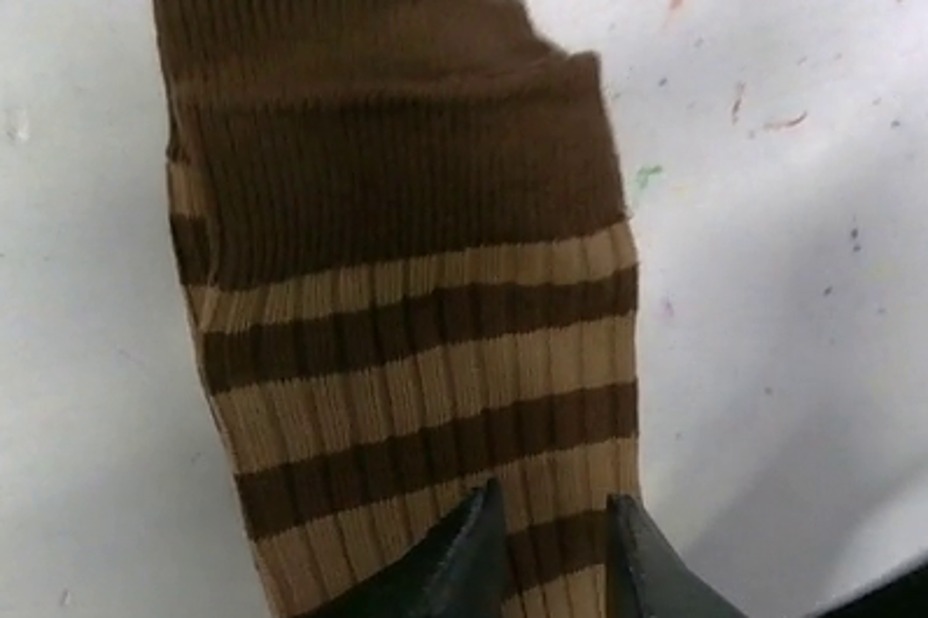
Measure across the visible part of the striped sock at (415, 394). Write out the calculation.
Real size ≈ 7.9 cm
Endpoints: (213, 411), (636, 377)
Size in pixels = √((636 - 213)² + (411 - 377)²) = 424 px
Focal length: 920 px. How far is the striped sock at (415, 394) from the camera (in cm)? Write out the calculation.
Depth = focal length × real size / size in pixels = 920 × 7.9 / 424 = 17.1 cm
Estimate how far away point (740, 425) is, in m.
0.23
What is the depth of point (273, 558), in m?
0.15
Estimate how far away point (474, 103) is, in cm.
15.8
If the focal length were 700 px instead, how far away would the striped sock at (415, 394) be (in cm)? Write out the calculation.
Depth = focal length × real size / size in pixels = 700 × 7.9 / 424 = 13.0 cm
